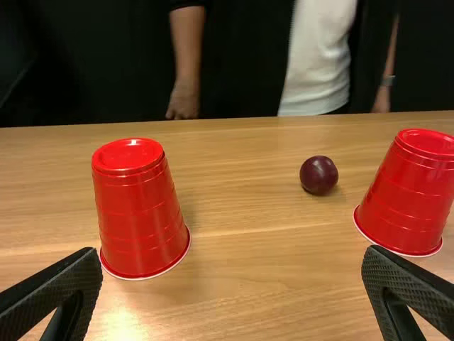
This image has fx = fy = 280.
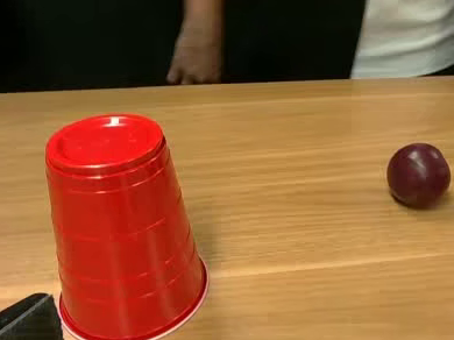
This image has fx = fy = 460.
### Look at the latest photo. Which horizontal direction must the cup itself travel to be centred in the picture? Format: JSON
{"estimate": "right"}

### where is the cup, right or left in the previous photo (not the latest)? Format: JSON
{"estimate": "left"}

